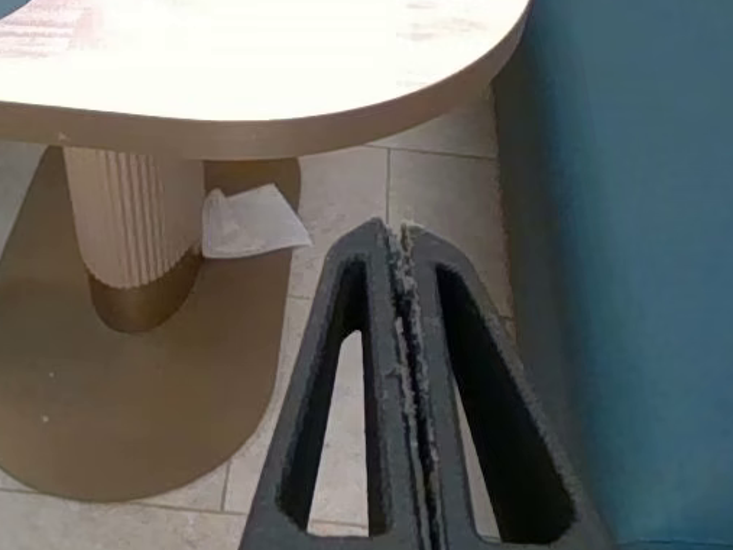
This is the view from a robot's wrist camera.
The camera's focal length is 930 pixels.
Of the pair the point at <77, 407> and the point at <616, 377>, the one farther out is the point at <77, 407>.
In this image, the depth of the point at <508, 197> is roughly 107.7cm.
As the crow flies, the point at <616, 377> to the point at <508, 197> is 42.8cm.
From the point at <654, 104> to the point at <5, 426> it is 77.0cm.
Measured from the camera, the closer of the point at <5, 426> and the point at <654, 104> is the point at <654, 104>.
